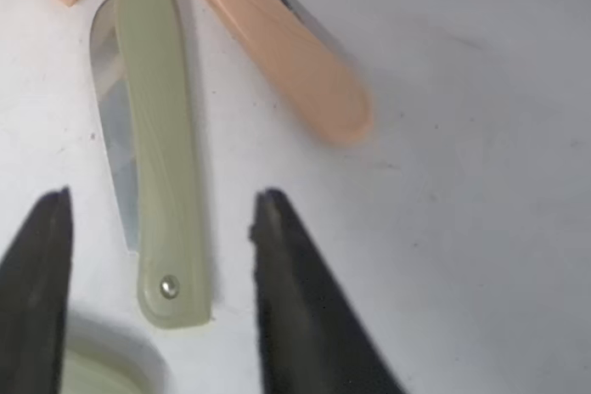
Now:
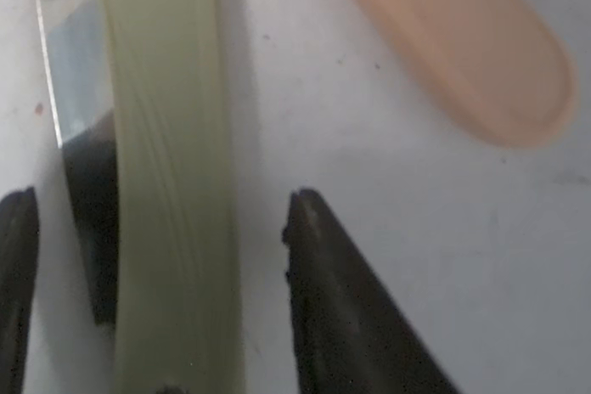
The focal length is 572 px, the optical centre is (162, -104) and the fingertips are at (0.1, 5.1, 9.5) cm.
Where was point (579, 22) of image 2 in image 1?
[383, 78]
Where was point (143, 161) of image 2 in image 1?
[150, 162]
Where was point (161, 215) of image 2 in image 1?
[161, 191]
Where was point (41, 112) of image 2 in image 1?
[94, 138]
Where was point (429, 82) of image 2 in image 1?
[299, 115]
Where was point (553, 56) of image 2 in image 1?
[360, 99]
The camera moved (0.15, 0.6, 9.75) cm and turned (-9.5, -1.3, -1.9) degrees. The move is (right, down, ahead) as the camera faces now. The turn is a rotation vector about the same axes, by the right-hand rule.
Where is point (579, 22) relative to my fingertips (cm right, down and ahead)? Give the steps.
Same point in image 1: (383, 78)
Lens distortion: small
Without the rotation = (383, 78) rotated by (9.5, 1.3, 1.9) degrees = (385, -14)
Parallax in x = 385 - 579 = -194 px
Pixels from centre = 385 - 162 = 223 px
Depth = (focal length * move right - pixels from centre * move ahead) / parallax = (572 * 0.15 - 223 * 9.75) / (-194) = (85.8 - 2174.25) / (-194) = -2088.45 / (-194) = 10.8 cm
Right of the camera ≈ 8.0 cm
Down from the camera ≈ 2.2 cm
From the fingertips = (right, down, depth) - fingertips = (8.0, 2.2, 10.8) - (0.1, 5.1, 9.5) = (7.9, -2.9, 1.3) cm
Is that point where the fingertips would close? no
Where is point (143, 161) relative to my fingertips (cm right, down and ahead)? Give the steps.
Same point in image 1: (150, 162)
Lens distortion: small, but non-square pixels can throw off triangulation
Depth by eye ≈ 9.4 cm
Right of the camera ≈ -0.3 cm
Down from the camera ≈ 4.1 cm
From the fingertips = (right, down, depth) - fingertips = (-0.3, 4.1, 9.4) - (0.1, 5.1, 9.5) = (-0.4, -1.0, -0.1) cm
Is that point where the fingertips would close? yes
